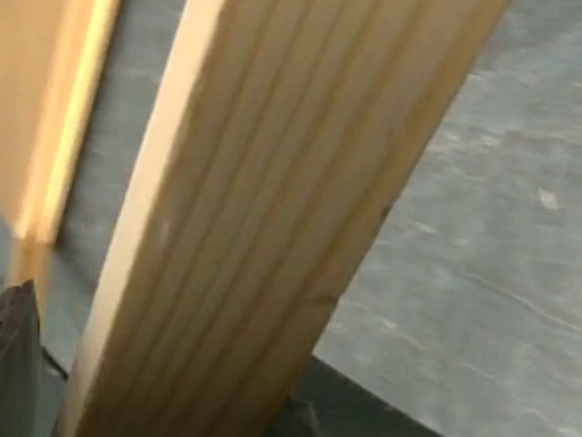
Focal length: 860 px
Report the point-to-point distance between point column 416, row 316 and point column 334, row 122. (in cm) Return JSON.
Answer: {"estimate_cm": 23.6}
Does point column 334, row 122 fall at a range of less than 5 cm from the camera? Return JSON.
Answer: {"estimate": false}
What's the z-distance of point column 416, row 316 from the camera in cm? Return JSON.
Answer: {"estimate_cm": 30.5}
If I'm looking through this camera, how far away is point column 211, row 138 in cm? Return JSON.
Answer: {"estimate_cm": 7.4}
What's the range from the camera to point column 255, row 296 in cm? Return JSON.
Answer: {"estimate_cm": 8.5}
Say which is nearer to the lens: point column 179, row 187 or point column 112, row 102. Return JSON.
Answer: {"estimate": "point column 179, row 187"}
